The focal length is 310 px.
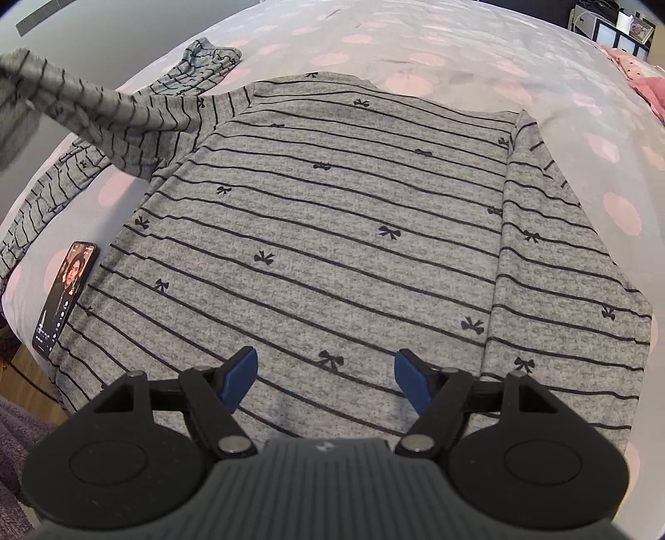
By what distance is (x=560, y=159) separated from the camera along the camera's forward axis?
0.938ft

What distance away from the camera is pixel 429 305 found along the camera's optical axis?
221 mm

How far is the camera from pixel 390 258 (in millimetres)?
245

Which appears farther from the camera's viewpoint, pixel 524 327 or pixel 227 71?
pixel 227 71

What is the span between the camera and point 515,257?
219 millimetres

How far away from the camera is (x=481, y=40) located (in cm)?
50.6

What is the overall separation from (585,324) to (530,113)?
0.332 meters

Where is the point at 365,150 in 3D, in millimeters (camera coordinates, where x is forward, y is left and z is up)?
(306, -40, 137)

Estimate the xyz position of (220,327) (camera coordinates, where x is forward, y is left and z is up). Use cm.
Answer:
(23.5, 8.4, -3.6)

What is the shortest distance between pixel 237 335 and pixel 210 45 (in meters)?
0.634

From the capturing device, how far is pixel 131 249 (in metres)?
0.292

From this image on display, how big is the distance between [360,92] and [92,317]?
40.7 centimetres

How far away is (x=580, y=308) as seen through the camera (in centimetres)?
19.1

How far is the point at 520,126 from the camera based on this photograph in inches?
10.70

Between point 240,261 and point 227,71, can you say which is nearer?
point 240,261

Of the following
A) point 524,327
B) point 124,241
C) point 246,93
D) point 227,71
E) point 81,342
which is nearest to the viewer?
point 524,327

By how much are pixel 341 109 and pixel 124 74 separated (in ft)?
5.632

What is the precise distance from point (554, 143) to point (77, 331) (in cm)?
62.1

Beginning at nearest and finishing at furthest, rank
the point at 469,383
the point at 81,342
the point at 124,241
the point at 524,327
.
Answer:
1. the point at 469,383
2. the point at 524,327
3. the point at 81,342
4. the point at 124,241

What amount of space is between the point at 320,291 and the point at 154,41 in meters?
2.008

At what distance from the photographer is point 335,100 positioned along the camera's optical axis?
1.113ft

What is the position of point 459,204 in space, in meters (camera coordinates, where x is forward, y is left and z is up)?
(0.261, -0.121, 0.069)

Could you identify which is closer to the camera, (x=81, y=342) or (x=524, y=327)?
(x=524, y=327)
